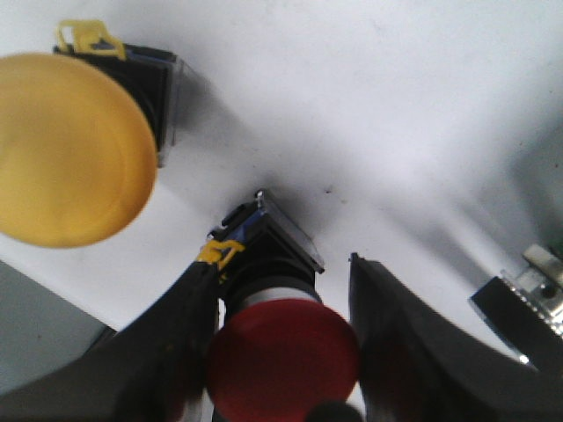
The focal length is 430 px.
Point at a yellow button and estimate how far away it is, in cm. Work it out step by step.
Pixel: (79, 151)
Edge pixels: (78, 60), (78, 245)
Size in pixels = 245 - 60 = 185 px
Real size ~ 3.6 cm
Depth = focal length * real size / size in pixels = 430 * 3.6 / 185 = 8.4 cm
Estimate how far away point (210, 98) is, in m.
0.154
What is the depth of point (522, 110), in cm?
16.6
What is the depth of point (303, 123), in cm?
16.0
